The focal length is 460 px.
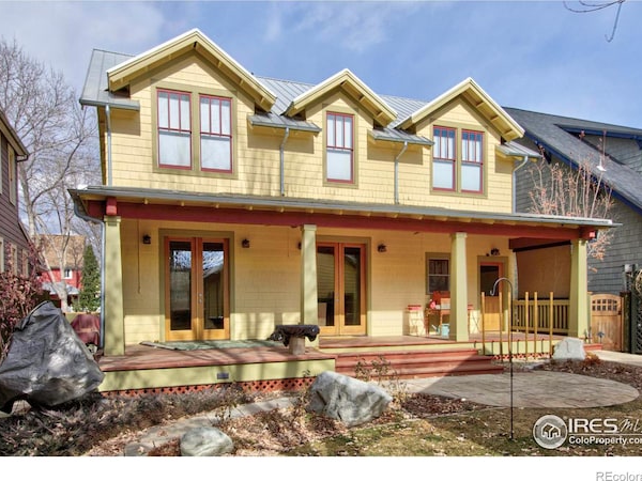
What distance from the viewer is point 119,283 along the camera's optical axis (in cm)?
786

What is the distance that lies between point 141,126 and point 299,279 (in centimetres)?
480

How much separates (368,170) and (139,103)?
17.7 ft

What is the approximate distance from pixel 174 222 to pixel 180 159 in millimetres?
1380

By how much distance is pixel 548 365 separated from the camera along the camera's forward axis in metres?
9.99

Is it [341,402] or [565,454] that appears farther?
[341,402]

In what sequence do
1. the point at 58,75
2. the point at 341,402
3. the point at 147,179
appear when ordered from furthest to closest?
1. the point at 58,75
2. the point at 147,179
3. the point at 341,402

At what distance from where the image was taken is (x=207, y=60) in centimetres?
1019

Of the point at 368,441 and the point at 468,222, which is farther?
the point at 468,222

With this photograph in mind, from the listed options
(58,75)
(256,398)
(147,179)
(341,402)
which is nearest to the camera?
(341,402)

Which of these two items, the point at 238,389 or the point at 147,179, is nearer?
the point at 238,389

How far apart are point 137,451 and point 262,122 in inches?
287

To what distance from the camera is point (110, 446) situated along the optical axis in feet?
16.7

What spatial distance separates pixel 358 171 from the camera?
37.2ft

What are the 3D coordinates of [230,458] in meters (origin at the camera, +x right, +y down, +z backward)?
(-0.91, 2.20, -4.68)

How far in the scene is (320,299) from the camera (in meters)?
11.3

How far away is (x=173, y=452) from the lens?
15.7 ft

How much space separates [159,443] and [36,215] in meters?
22.8

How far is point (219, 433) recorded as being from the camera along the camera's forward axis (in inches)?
190

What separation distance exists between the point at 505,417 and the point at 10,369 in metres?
6.08

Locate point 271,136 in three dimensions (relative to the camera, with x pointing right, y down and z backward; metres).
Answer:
(-1.15, -2.42, -10.71)

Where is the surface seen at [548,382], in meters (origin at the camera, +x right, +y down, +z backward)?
(4.12, 2.57, -8.37)

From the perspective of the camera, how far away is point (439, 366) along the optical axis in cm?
934
